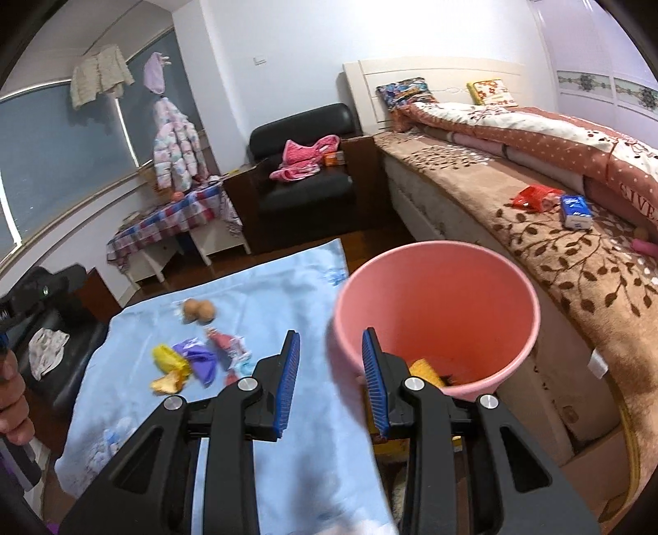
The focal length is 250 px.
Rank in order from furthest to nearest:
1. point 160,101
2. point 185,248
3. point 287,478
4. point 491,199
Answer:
point 185,248
point 160,101
point 491,199
point 287,478

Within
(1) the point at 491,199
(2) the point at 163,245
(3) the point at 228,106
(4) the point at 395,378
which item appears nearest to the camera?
(4) the point at 395,378

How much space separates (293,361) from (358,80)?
6.589 feet

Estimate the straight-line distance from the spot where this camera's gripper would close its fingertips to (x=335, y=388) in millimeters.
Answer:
124

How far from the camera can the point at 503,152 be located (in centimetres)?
58.8

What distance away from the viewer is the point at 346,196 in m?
1.377

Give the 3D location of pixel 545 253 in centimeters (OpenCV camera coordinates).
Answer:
(32.6, -2.7, 28.1)

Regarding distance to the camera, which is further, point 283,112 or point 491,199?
point 283,112

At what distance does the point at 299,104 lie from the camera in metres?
1.687

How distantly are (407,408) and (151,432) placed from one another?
0.078 meters

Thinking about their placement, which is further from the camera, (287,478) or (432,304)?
(432,304)

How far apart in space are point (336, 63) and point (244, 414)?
2.183 m

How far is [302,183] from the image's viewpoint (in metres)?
1.434

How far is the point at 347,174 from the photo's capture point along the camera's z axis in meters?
1.379

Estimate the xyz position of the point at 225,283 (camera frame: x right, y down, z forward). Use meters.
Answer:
(-0.189, 0.022, 0.433)

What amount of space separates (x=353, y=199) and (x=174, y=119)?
148.2 cm

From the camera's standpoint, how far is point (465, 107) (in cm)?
118.4

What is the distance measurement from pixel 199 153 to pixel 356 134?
119.5 centimetres

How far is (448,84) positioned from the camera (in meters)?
1.425

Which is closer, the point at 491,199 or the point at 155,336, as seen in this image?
the point at 155,336

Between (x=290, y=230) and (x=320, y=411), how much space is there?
1.388 meters

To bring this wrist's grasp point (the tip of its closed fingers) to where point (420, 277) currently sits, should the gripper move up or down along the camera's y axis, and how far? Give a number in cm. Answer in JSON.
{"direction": "up", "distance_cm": 2.8}

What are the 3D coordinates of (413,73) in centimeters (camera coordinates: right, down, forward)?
(63.2, -149.4, 140.5)

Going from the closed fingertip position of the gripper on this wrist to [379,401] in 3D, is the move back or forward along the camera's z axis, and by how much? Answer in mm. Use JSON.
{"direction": "back", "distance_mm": 55}

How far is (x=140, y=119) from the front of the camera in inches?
64.09

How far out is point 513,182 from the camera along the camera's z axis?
0.452 m

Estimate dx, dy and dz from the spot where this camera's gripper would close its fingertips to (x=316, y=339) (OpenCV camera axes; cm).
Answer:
(-1.7, 4.1, 15.4)
